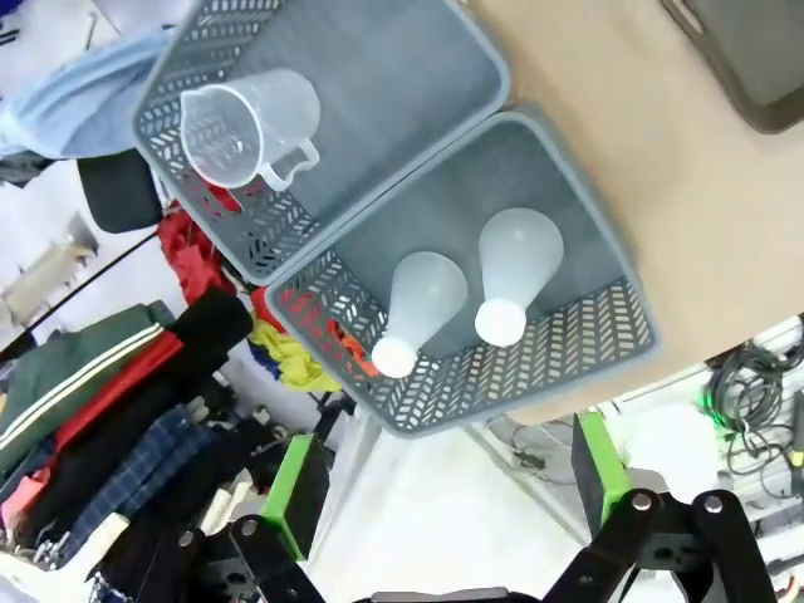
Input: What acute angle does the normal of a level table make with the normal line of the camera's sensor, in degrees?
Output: 41
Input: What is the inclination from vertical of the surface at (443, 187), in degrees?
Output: 89
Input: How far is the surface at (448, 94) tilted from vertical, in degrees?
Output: 87
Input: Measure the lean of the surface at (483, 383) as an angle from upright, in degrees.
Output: 2
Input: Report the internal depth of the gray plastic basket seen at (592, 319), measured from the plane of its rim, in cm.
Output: 11.9
